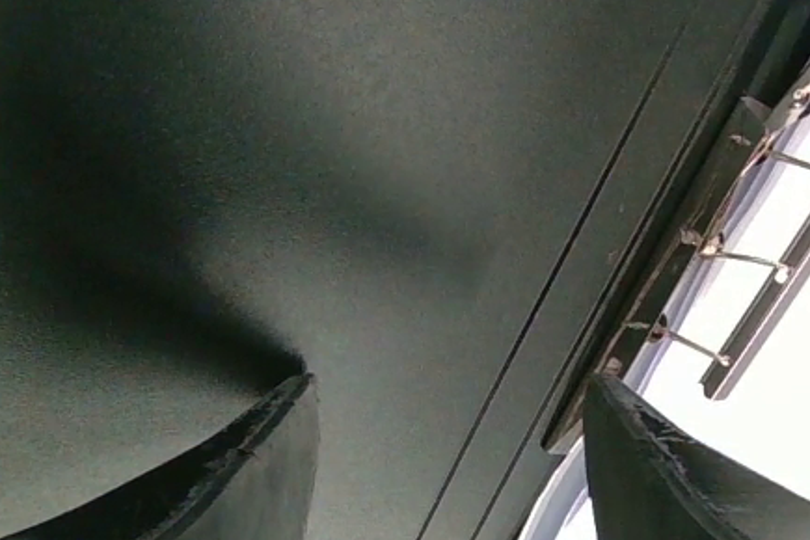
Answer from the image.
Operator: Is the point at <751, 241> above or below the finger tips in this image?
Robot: above
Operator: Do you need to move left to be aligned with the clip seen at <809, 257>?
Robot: no
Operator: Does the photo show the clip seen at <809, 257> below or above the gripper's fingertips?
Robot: above
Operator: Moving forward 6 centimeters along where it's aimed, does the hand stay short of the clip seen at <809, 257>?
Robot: no
